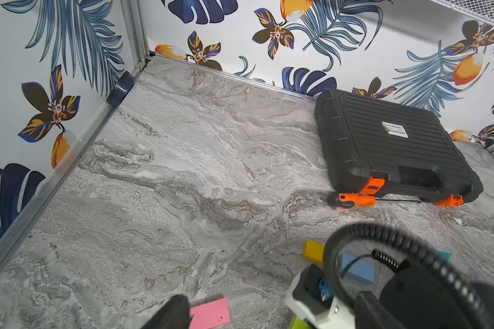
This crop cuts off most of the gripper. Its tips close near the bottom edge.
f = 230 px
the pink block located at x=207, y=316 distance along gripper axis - 13.1 cm.
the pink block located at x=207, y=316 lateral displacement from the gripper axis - Left 8.7 cm.
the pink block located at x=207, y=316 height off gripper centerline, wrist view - Down 20.2 cm.
